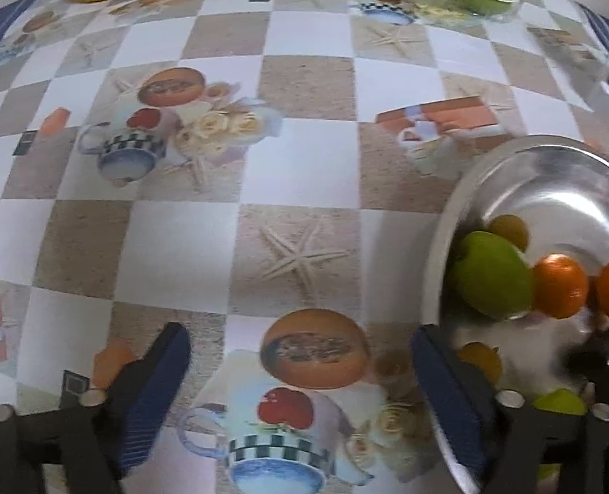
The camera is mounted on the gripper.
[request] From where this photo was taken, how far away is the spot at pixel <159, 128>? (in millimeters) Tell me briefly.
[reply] Depth: 211 mm.
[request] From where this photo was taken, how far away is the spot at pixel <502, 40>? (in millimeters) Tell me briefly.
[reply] Depth: 253 mm.
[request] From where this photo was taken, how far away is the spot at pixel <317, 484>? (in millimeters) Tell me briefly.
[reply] Depth: 142 mm.
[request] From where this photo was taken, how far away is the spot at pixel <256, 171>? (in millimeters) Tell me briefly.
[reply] Depth: 200 mm.
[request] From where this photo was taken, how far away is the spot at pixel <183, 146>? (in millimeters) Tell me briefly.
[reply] Depth: 206 mm.
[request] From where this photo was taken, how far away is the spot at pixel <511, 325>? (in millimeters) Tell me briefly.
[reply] Depth: 169 mm.
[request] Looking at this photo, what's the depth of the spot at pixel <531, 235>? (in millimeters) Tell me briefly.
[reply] I'd estimate 185 mm.
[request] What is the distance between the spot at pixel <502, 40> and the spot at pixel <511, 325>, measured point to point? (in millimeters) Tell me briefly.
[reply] approx 263 mm
